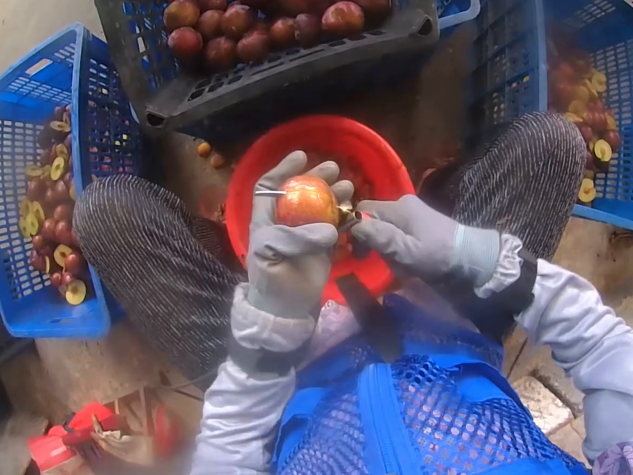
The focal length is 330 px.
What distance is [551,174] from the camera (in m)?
0.261

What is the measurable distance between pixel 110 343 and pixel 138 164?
1.685 ft

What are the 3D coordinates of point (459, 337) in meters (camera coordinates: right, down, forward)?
(0.161, 0.115, 0.340)

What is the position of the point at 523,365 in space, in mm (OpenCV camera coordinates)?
(516, 326, 667)

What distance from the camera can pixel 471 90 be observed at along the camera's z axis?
0.665 meters

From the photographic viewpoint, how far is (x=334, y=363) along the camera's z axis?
329 millimetres

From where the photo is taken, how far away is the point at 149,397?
768 millimetres

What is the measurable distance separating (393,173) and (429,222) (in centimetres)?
23.1

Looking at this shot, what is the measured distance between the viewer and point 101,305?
440 mm

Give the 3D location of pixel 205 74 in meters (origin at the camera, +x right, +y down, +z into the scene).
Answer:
(-0.173, -0.243, 0.435)

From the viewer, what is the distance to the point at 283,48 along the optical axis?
43.0 cm

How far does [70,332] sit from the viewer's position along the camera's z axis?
1.528ft

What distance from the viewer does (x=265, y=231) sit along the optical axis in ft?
0.792

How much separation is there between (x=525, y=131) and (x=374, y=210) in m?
0.184

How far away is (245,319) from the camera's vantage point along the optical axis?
0.254 meters

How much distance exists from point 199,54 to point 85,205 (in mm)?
286
